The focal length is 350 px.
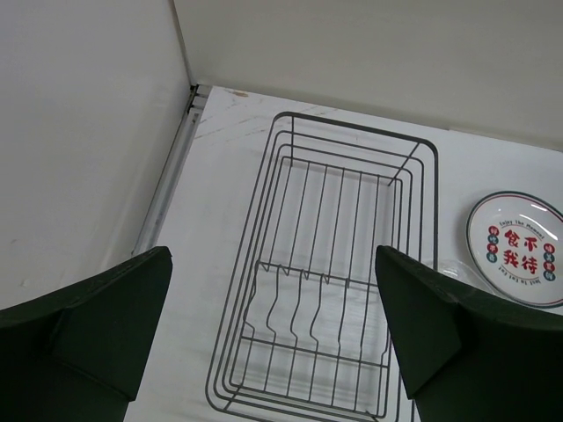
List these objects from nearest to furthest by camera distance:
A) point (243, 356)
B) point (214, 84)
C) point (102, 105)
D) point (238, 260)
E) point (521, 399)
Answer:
point (521, 399), point (102, 105), point (243, 356), point (238, 260), point (214, 84)

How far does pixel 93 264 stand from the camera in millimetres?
453

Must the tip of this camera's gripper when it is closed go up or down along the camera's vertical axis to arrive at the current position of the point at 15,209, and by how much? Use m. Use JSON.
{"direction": "up", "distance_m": 0.022}

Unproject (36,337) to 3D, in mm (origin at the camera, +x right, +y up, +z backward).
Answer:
(-50, -25, -69)

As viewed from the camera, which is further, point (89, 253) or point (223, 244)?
point (223, 244)

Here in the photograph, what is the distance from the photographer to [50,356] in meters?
0.07

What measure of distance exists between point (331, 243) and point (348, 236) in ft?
0.10

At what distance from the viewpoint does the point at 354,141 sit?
0.64 metres

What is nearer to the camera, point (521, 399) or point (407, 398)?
point (521, 399)

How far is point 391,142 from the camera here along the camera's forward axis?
0.64 m

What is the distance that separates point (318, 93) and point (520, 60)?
0.32m

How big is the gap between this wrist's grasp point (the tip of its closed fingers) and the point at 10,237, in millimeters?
292

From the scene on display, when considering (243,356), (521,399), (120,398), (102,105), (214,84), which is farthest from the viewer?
(214,84)

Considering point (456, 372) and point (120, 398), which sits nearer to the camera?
point (456, 372)

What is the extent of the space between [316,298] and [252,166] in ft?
0.81

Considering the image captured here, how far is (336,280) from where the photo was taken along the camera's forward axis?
0.53 metres

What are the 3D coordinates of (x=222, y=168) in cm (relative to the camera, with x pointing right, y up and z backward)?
(-10.7, 8.2, -59.6)

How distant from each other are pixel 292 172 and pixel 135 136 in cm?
25.6

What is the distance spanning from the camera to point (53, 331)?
2.90 inches

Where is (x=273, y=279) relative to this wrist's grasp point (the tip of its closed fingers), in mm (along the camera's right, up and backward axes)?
(-11, -80, -373)

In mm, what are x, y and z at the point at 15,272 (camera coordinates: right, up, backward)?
(-255, -53, -323)

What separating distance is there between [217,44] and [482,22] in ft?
1.34

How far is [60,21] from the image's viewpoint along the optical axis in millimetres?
322

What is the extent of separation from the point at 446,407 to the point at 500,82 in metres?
0.62

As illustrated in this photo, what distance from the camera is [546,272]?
0.56 meters

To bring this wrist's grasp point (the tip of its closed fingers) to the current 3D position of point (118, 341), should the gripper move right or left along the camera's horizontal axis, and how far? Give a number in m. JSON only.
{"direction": "left", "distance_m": 0.043}

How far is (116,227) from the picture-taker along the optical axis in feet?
1.64
